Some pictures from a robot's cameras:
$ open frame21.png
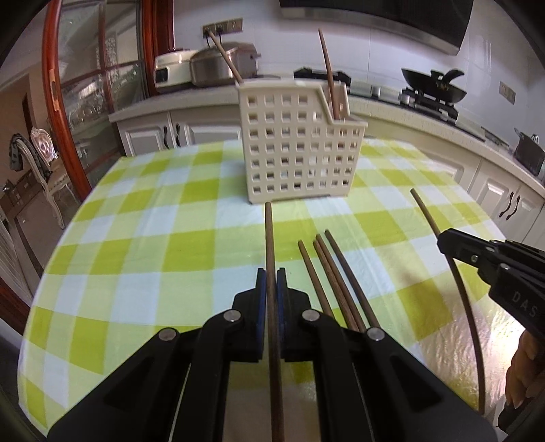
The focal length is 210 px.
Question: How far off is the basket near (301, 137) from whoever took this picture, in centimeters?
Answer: 21.2

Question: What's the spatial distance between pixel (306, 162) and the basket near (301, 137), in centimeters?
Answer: 3.2

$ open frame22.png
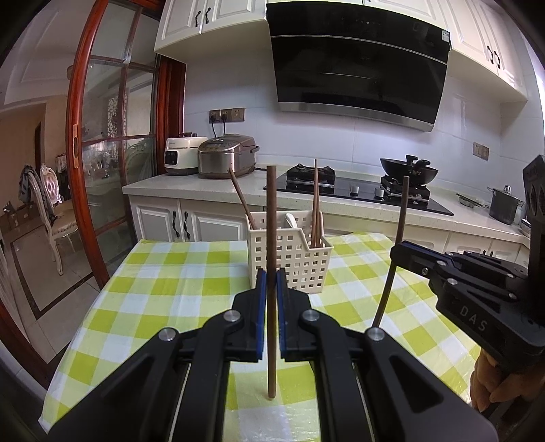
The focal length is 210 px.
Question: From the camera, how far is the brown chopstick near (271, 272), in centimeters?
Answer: 11.9

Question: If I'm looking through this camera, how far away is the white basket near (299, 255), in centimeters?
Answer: 35.1

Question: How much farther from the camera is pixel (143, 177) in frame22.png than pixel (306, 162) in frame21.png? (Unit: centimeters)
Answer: 102.4

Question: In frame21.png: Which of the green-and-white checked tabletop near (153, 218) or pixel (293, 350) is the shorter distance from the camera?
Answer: pixel (293, 350)

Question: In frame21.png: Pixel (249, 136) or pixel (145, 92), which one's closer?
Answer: pixel (249, 136)

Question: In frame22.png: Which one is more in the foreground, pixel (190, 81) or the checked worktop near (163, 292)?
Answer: checked worktop near (163, 292)

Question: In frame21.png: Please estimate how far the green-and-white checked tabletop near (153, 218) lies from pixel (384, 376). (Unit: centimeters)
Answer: 29.0

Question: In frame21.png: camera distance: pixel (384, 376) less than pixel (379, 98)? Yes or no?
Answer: yes

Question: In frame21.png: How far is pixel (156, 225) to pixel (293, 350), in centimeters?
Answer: 24.1

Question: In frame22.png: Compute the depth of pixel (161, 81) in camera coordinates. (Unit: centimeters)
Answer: 107.3

